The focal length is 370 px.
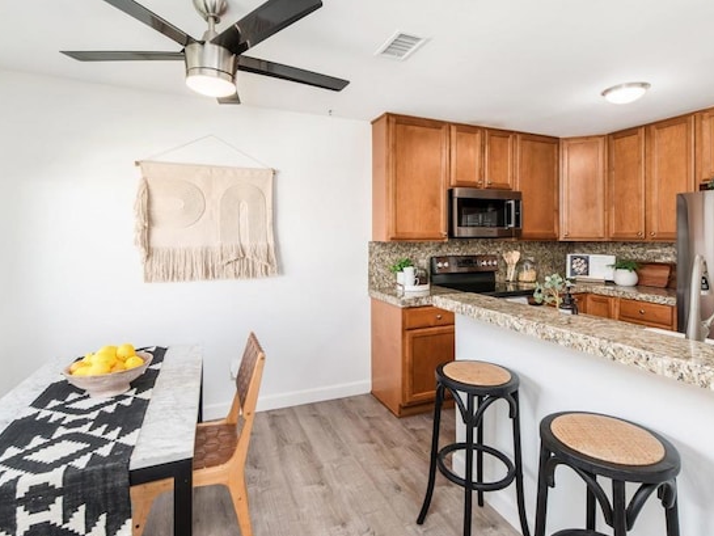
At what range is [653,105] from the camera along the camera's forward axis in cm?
286

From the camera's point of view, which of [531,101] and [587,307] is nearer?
[531,101]

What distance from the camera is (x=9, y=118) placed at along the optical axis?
7.83ft

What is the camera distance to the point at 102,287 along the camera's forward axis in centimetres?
262

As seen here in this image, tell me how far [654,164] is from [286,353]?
3.62m

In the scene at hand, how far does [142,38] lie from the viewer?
1984mm

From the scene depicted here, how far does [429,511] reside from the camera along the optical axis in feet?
6.19

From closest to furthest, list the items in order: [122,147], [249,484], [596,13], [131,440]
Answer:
[131,440]
[596,13]
[249,484]
[122,147]

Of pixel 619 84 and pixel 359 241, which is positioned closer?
pixel 619 84

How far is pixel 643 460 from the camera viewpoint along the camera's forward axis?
949 millimetres

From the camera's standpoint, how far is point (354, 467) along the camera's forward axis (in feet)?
7.48

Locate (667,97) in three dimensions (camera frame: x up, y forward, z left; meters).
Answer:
(1.25, 2.70, -2.29)

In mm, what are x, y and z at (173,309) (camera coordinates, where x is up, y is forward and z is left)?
(-316, 2796, 1372)

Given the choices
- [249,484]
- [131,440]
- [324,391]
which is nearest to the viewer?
[131,440]

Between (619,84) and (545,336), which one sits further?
(619,84)

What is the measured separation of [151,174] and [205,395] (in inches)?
66.8

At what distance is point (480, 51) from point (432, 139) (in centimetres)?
118

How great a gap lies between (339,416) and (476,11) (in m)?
2.77

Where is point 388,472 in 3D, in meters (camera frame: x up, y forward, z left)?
(-1.23, 2.22, -0.19)

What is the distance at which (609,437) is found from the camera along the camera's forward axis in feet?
3.49

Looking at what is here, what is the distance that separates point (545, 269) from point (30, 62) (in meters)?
4.64

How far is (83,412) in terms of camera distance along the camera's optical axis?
1.40 meters

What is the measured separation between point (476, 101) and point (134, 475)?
2994 mm
